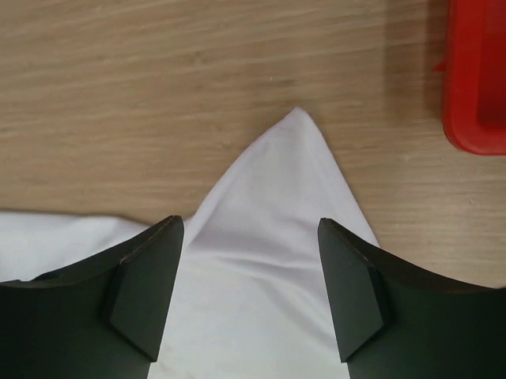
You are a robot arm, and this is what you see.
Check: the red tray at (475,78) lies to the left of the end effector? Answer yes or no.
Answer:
no
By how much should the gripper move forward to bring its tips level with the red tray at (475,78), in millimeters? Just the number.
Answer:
75
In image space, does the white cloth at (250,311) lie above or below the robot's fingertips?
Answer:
below
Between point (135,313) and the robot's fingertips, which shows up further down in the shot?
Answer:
point (135,313)
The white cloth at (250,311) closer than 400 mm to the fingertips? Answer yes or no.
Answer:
yes
